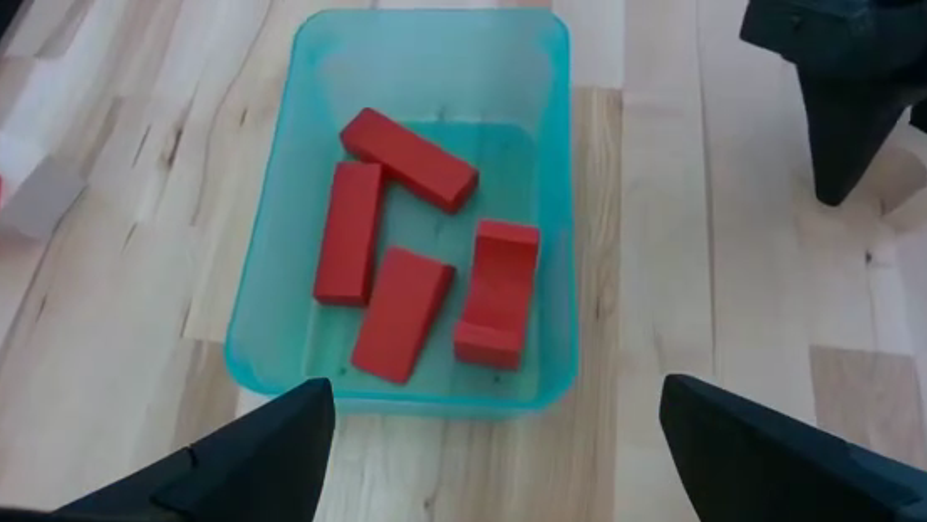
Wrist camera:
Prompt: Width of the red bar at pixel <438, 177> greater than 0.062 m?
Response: no

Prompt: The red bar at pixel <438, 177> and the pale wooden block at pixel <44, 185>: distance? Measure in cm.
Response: 20.9

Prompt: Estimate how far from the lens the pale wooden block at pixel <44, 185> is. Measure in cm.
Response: 28.5

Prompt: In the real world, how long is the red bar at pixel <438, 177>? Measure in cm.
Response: 7.7

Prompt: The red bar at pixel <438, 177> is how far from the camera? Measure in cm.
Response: 27.8

